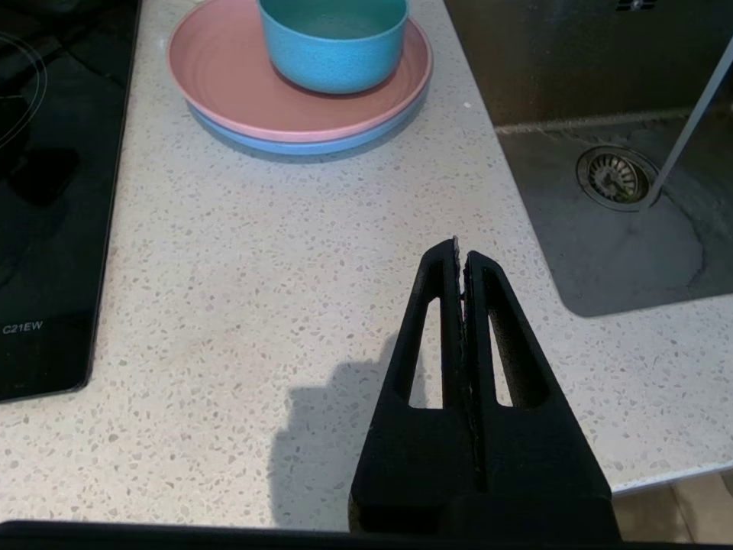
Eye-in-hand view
[request] Width of the drain strainer greater than 50 mm?
[reply] Yes
[request] So how far away from us is the drain strainer in this picture? Use millimetres. Answer in a sentence.
[reply] In camera coordinates, the drain strainer has a depth of 659 mm.
